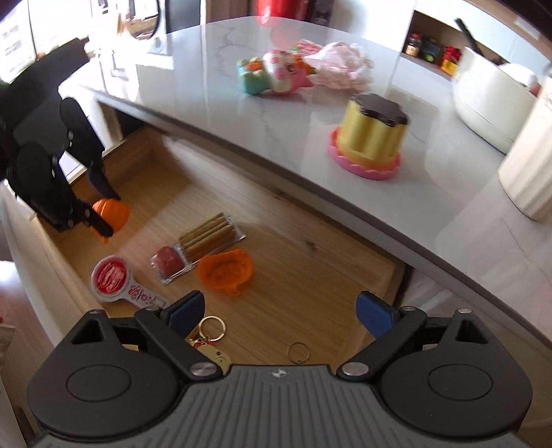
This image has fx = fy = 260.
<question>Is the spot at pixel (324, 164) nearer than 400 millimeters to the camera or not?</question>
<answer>Yes.</answer>
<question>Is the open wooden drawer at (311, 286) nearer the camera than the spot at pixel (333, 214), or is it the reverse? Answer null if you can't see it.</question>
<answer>The spot at pixel (333, 214) is nearer.</answer>
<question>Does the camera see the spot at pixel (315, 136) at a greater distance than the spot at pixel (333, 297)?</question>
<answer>No.</answer>
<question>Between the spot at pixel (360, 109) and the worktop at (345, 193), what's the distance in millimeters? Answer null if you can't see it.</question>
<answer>roughly 55 millimeters</answer>
